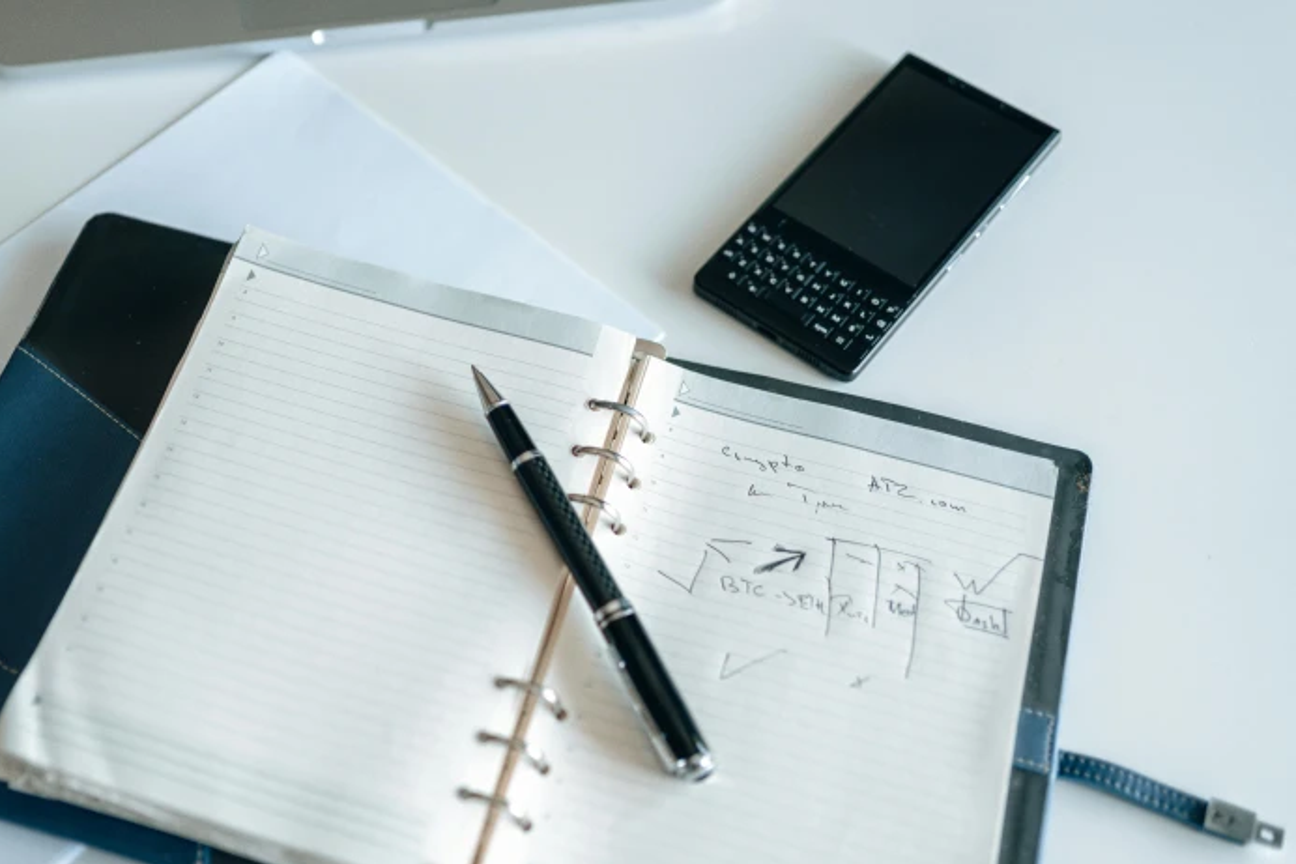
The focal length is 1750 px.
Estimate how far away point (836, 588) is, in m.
0.517
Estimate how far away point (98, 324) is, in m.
0.567
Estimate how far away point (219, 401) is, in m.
0.535
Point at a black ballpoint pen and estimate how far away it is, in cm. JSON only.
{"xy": [603, 597], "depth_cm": 49.9}
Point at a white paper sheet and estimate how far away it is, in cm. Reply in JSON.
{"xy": [219, 195], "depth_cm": 61.4}
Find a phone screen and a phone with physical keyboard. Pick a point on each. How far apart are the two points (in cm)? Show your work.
Phone screen: at (911, 174), depth ≈ 60.3 cm
Phone with physical keyboard: at (874, 216), depth ≈ 59.4 cm
Gap in the image plane ≈ 2.1 cm
Depth gap = 60.3 - 59.4 = 0.9 cm
Total distance = √(gap in the image plane² + depth gap²) = √(2.1² + 0.9²) = 2.3 cm
